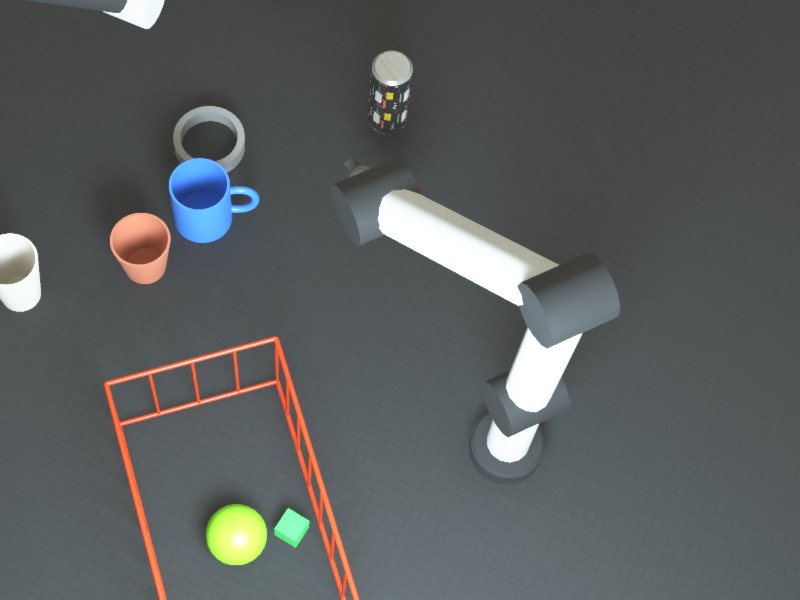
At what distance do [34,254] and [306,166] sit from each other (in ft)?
1.277

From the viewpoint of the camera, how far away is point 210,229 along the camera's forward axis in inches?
79.94

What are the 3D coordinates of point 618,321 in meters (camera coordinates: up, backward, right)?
(-0.028, -2.052, 0.284)

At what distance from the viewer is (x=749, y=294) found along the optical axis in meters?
2.079

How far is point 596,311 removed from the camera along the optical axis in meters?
1.506

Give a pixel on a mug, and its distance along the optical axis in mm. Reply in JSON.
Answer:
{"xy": [205, 200], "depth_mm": 2082}

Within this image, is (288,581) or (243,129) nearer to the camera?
(288,581)

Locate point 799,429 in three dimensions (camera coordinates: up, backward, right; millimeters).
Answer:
(-165, -2006, 508)

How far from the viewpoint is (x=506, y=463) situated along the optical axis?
1927 mm

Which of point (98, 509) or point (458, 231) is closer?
point (458, 231)

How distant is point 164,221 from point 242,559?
0.480 metres

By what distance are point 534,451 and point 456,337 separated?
19.0 cm

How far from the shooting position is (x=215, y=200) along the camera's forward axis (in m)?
2.083

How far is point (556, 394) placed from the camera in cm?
176.6

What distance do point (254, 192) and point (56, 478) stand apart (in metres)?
0.435

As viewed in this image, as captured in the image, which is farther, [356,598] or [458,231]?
[356,598]

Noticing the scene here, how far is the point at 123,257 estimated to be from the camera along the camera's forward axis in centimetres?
202.1

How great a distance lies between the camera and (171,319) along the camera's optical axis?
6.612 feet
